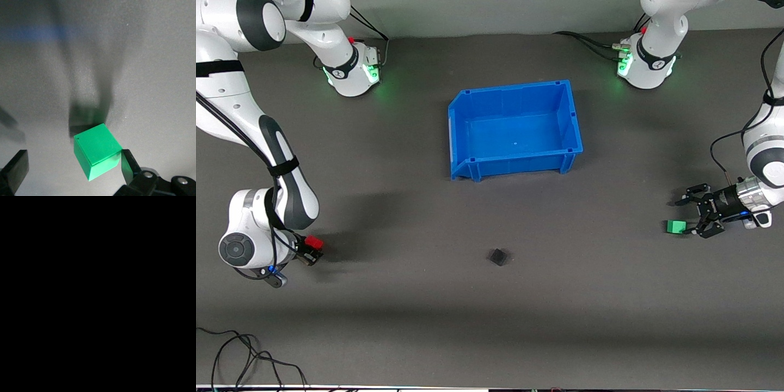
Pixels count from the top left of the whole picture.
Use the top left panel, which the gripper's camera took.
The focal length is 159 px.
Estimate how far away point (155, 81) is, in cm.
12.9
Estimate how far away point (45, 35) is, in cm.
8.9
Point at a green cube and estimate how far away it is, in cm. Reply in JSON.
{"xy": [96, 150], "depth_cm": 14.4}
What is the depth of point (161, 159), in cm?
26.9
